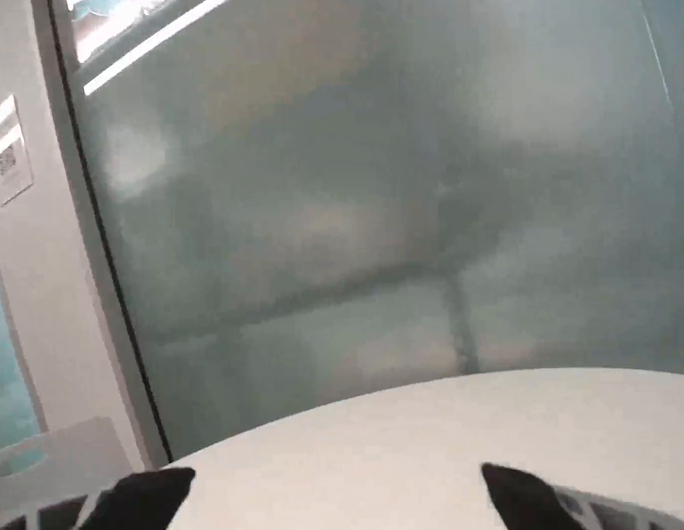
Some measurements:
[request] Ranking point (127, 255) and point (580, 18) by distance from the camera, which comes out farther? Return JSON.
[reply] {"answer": "point (127, 255)"}
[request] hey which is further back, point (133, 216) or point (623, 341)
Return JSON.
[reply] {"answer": "point (133, 216)"}
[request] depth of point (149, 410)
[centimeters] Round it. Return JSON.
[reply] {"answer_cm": 135}
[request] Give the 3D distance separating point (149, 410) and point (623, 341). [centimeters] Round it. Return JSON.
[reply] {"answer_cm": 122}
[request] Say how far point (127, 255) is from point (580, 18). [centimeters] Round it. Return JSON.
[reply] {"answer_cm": 120}
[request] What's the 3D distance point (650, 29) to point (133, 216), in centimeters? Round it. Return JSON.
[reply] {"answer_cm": 123}
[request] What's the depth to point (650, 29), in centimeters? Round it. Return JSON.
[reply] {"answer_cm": 77}
